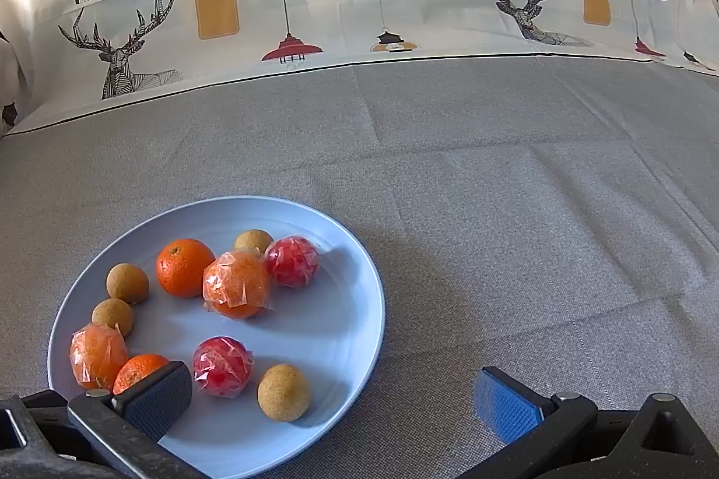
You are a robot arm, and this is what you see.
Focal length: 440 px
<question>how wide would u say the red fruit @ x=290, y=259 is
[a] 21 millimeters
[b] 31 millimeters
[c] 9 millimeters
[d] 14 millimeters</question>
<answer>b</answer>
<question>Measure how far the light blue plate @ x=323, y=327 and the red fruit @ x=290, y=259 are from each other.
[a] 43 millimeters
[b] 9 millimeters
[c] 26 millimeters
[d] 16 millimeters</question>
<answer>a</answer>
